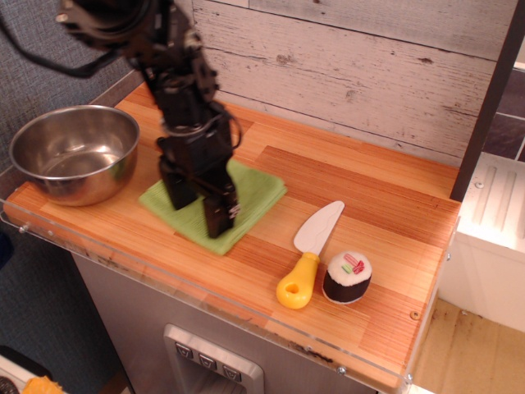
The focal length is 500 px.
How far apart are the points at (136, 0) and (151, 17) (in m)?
0.012
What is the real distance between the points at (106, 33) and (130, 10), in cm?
2.7
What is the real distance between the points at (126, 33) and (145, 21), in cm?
1.2
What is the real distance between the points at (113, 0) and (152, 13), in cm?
2.8
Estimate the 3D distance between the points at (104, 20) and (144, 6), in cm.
2.3
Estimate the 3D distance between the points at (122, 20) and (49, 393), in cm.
20.0
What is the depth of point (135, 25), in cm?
26.0
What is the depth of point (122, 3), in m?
0.241
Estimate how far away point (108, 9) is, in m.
0.250
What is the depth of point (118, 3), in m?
0.239
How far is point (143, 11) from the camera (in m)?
0.260
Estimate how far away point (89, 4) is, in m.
0.248
